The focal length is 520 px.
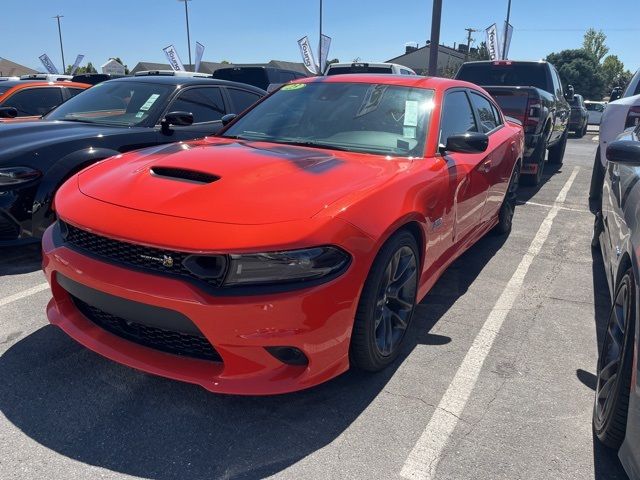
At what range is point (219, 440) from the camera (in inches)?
89.1

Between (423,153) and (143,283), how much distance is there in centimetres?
188

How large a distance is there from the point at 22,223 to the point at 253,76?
31.2ft

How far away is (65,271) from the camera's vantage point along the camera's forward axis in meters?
2.47

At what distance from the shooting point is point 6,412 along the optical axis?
94.4 inches

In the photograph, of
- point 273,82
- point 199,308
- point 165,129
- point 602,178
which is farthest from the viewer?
point 273,82

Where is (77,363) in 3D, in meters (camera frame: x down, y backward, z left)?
(0.67, -2.81, 1.31)

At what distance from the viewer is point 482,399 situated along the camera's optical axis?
264 centimetres

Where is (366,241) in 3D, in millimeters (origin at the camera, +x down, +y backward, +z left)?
(7, -2367, -211)

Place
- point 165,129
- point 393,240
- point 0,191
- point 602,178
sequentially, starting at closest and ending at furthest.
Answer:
1. point 393,240
2. point 0,191
3. point 165,129
4. point 602,178

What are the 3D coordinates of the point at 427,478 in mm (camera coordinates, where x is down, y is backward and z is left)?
(954, -2086, -430)

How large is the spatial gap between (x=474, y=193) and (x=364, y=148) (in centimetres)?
107

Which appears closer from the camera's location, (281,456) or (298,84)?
(281,456)

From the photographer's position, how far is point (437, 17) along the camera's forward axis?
12.4 meters

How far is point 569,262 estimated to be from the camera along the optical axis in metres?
4.82

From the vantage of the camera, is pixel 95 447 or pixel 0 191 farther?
pixel 0 191

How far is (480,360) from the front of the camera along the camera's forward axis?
303cm

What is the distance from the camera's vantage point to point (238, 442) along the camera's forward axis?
2256 mm

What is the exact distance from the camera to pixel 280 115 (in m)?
3.77

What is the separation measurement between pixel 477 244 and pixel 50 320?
3.96m

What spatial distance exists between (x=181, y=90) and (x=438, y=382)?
3.98 metres

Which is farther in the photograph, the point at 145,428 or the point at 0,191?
the point at 0,191

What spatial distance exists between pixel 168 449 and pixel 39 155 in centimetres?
296
